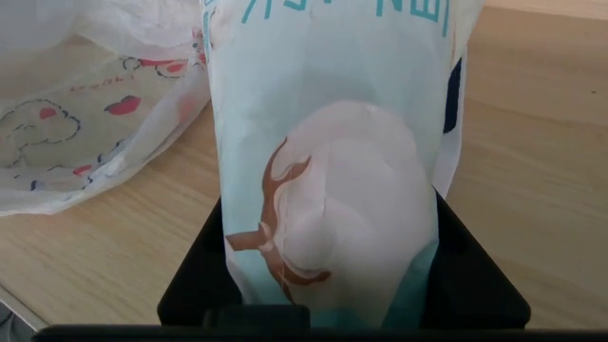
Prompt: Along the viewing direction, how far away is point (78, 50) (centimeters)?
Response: 35.4 cm.

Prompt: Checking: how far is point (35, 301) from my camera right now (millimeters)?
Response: 182 mm.

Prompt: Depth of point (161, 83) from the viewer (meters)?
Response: 0.305 m.

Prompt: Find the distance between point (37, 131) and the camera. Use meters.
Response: 0.279 m.

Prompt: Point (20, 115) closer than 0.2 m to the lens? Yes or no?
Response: No.

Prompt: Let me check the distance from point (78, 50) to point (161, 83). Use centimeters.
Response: 13.9 cm.

